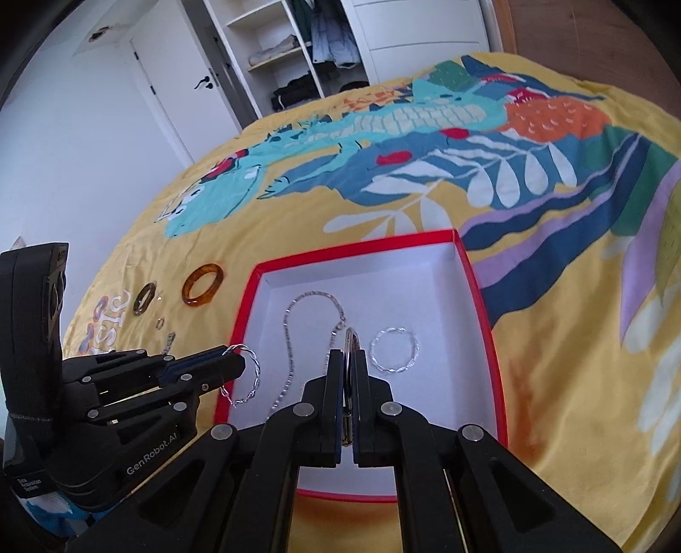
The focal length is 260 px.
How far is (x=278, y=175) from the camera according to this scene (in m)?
0.492

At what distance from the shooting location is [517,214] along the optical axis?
241 millimetres

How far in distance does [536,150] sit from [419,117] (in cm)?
29.3

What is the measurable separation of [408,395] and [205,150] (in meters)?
2.412

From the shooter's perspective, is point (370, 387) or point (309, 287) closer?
point (370, 387)

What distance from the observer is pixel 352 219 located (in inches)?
12.45

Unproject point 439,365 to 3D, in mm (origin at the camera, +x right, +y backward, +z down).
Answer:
(72, -188, 57)

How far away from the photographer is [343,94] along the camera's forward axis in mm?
894

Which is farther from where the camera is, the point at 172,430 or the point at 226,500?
the point at 172,430

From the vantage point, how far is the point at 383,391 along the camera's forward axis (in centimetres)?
9.2

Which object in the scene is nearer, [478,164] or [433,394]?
[433,394]

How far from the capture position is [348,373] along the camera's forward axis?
110mm

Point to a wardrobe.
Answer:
[297,55]

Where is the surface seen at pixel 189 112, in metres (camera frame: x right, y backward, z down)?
(-1.250, -1.452, -1.426)

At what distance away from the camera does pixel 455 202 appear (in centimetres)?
27.8

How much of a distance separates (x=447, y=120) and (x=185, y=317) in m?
0.610

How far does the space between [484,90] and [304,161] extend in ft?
1.705

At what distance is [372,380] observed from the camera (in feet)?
0.320
